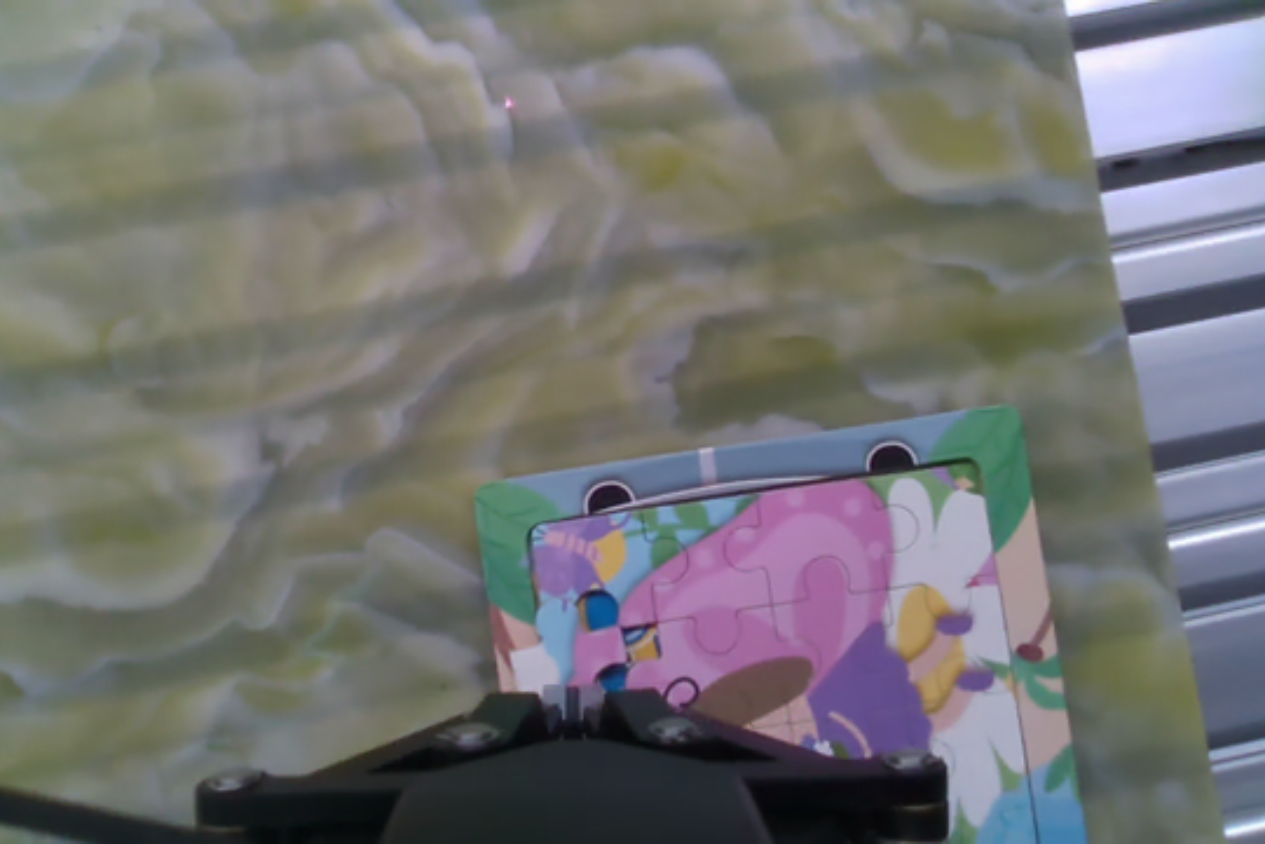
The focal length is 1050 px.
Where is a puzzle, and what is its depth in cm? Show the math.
Pixel: (797, 599)
Endpoints: (606, 688), (1049, 622)
Apparent span = √((1049 - 606)² + (688 - 622)²) = 448 px
Physical span ≈ 11.9 cm
Depth = focal length × physical span / apparent span = 1050 × 11.9 / 448 = 27.9 cm
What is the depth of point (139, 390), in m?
0.282
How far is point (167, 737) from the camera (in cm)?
27.9
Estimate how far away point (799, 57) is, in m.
0.291
